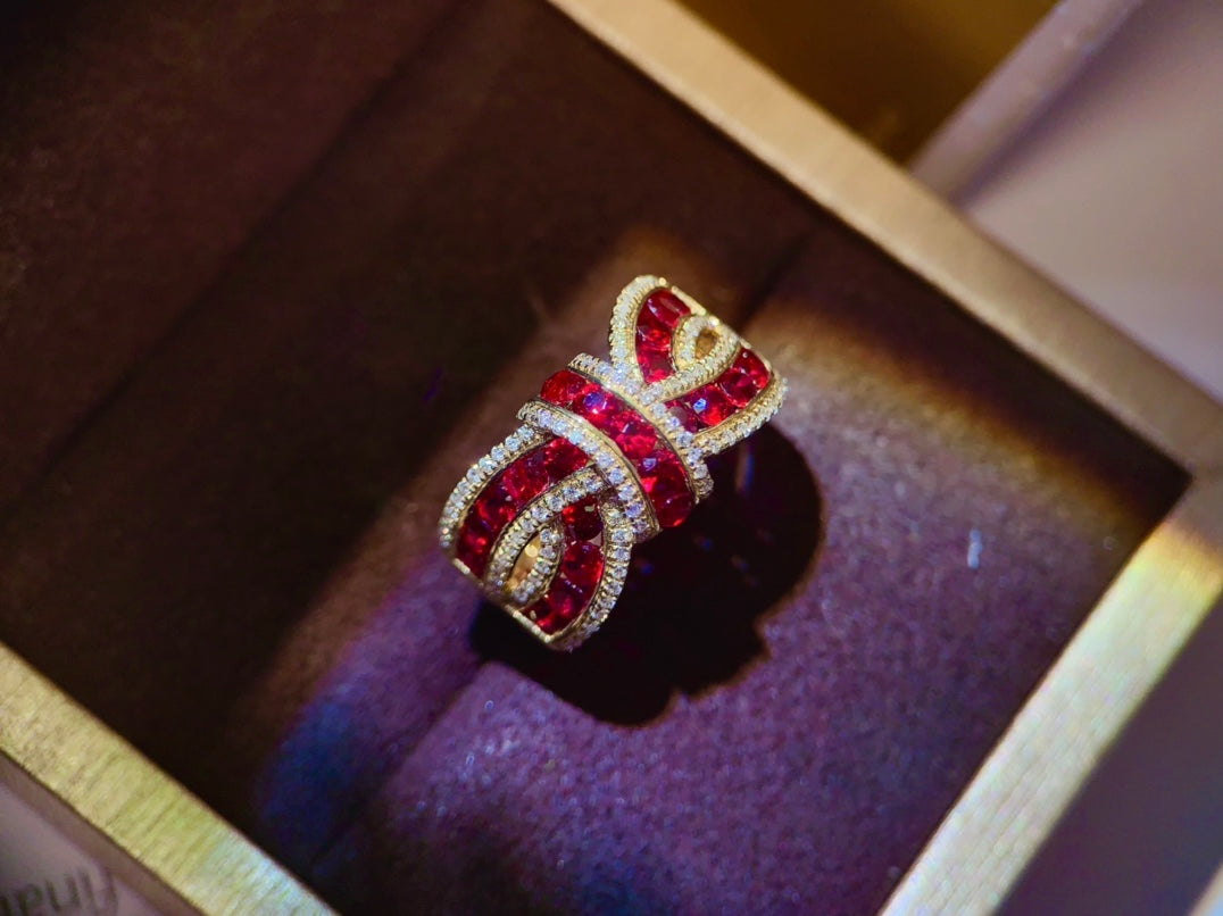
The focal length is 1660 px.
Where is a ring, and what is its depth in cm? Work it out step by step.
Location: (607, 464)
Edges: (493, 599), (721, 324)
Apparent span = sqrt((721 - 493)^2 + (599 - 324)^2) = 357 px
Physical span ≈ 2.0 cm
Depth = focal length * physical span / apparent span = 1660 * 2.0 / 357 = 9.3 cm
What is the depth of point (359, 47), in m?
0.101
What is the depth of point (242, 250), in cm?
9.9
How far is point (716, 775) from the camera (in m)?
0.097
